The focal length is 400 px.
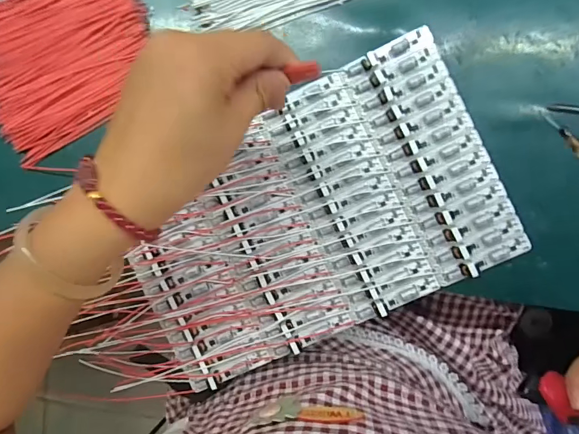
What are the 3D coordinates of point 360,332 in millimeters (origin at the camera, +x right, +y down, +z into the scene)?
(71, 119, 422)

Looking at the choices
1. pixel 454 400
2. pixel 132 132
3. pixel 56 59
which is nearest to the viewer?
pixel 132 132

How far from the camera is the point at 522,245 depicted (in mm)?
334

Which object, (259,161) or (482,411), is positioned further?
(482,411)

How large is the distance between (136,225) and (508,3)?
1.057 feet

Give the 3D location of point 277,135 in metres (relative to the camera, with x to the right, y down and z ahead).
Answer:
(-0.010, -0.067, 0.331)

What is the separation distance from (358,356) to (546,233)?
189 millimetres

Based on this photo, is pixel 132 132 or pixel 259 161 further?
pixel 259 161

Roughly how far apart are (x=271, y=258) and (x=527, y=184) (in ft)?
0.684

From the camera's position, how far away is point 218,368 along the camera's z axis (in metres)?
0.342

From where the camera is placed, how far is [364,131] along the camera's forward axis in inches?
13.01

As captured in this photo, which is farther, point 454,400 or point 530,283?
point 454,400

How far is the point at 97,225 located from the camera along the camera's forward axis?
0.199m

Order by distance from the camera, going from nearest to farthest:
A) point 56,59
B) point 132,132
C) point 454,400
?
point 132,132, point 56,59, point 454,400

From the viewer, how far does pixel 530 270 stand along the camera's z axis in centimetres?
33.8

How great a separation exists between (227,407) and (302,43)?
0.300 m

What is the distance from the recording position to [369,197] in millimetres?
333

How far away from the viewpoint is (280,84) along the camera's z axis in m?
0.231

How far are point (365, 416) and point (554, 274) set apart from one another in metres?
0.193

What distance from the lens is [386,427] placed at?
250 mm

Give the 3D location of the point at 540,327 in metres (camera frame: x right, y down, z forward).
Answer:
(0.564, 0.249, 0.962)

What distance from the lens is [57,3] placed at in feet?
1.055

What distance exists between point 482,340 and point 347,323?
0.175 metres
